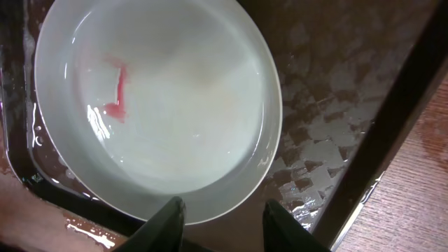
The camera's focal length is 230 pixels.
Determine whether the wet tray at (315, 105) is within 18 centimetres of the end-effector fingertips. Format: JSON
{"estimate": true}
